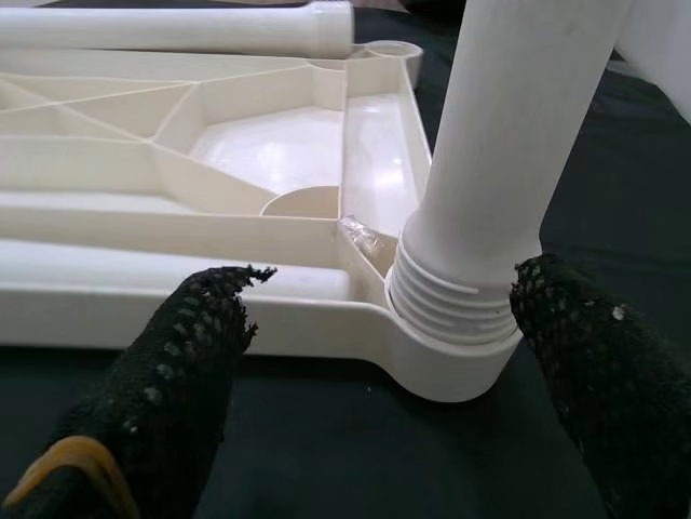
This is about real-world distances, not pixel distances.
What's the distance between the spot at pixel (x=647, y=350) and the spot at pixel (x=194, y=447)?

Around 2.7 inches.

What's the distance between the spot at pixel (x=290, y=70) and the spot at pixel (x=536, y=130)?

Around 10.3 inches.

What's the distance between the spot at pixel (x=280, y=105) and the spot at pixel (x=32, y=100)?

Around 6.5 inches.

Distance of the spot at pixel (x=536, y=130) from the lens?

Around 3.7 inches.

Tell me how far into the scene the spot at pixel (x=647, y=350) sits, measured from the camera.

Around 2.5 inches.

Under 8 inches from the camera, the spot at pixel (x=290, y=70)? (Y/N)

N.

